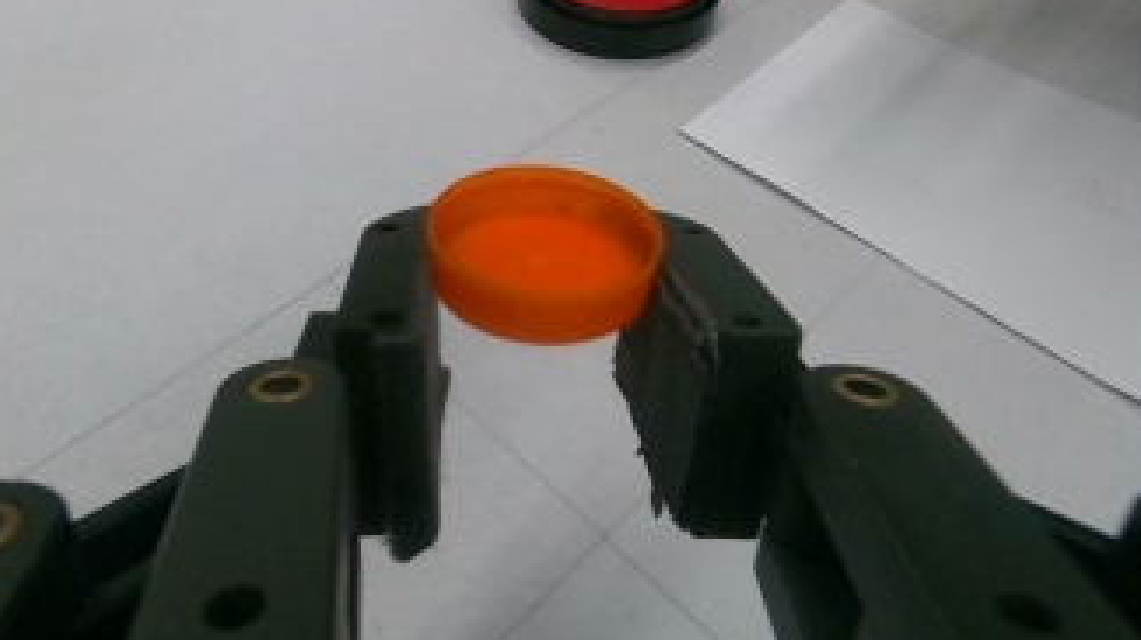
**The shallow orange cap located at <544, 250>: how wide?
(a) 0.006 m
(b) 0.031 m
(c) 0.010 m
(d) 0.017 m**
b

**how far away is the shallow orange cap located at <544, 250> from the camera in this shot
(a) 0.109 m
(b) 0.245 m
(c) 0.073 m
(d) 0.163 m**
a

